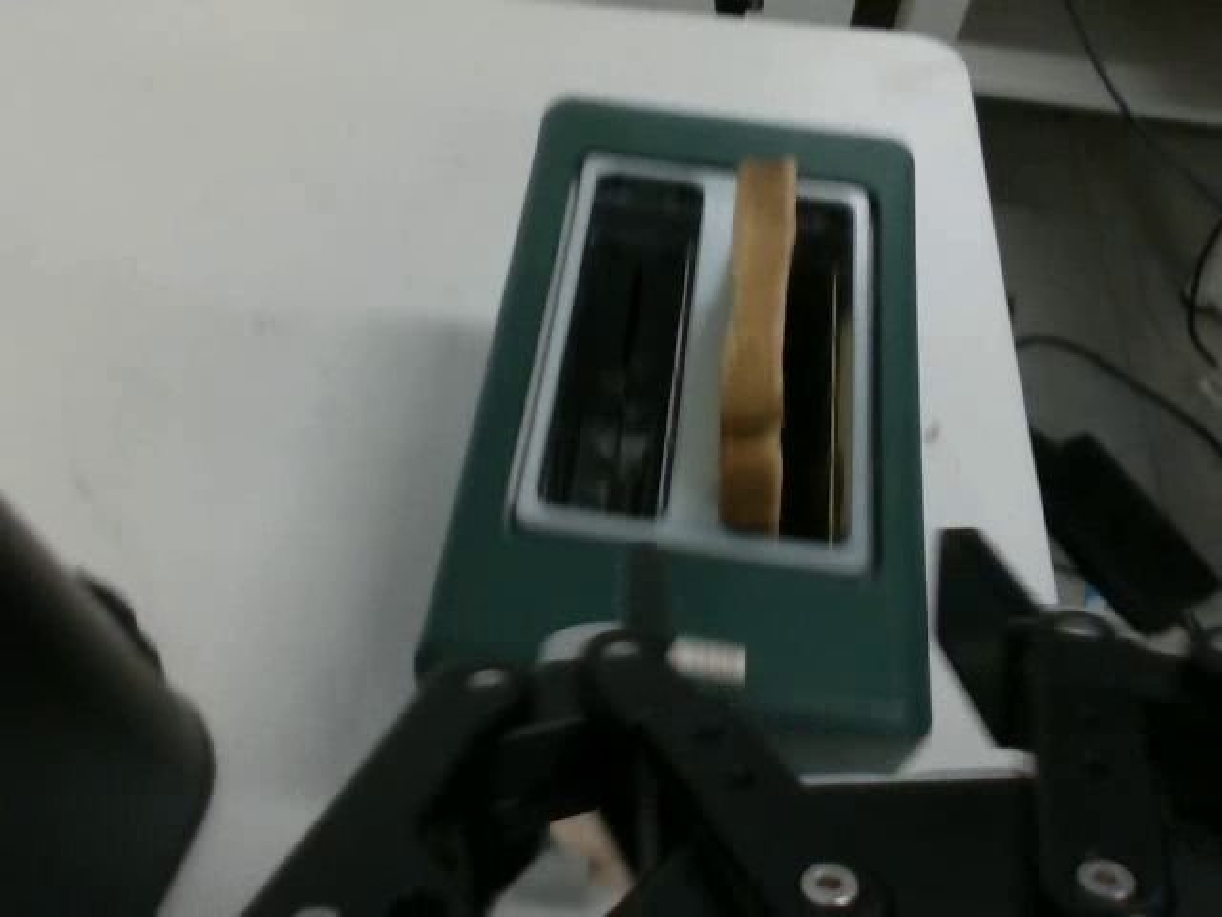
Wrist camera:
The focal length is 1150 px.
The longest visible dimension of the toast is 10.0 centimeters.
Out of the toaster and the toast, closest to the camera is the toast.
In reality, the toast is 1.4 centimeters wide.
